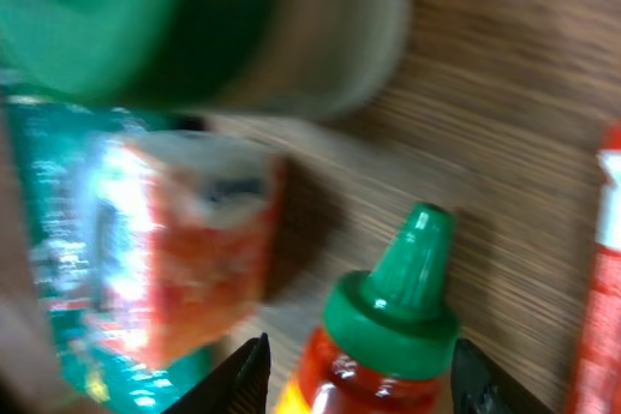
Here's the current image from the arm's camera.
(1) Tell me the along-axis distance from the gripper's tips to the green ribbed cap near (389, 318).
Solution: 0.5 in.
